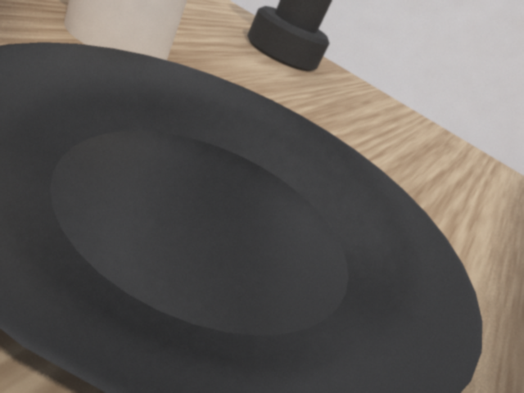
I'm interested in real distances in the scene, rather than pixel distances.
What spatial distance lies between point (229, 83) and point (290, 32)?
19.8 centimetres

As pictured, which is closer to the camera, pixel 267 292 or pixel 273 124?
pixel 267 292

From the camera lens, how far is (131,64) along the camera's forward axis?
0.862 feet

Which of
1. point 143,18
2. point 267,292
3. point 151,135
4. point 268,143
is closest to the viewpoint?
point 267,292

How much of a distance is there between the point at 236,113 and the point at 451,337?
16.7cm

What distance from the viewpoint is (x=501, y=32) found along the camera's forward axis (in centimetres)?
232.0

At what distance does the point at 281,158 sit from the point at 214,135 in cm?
3.9

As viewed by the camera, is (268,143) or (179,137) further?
(268,143)

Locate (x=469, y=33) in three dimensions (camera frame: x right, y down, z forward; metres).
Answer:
(0.981, -0.768, 2.346)

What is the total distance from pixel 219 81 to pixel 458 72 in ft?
7.925

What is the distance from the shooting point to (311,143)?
0.941 feet

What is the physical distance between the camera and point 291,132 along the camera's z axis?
0.949 ft

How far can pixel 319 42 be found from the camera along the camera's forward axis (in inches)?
18.89

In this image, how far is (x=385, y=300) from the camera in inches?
7.91

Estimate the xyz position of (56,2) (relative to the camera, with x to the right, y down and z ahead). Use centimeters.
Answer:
(-14.8, -14.0, 35.8)

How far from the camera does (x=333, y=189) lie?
26.7 centimetres

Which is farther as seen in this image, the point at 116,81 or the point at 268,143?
the point at 268,143

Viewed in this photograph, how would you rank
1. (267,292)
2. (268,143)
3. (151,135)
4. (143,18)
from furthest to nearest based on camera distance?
(143,18) → (268,143) → (151,135) → (267,292)

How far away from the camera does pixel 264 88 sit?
1.298 ft

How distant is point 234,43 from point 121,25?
178 mm

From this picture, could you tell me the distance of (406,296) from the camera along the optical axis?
0.667ft

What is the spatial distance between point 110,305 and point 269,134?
16.4 cm

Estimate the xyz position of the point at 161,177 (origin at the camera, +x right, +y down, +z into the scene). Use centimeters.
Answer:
(-4.4, -0.8, 21.7)
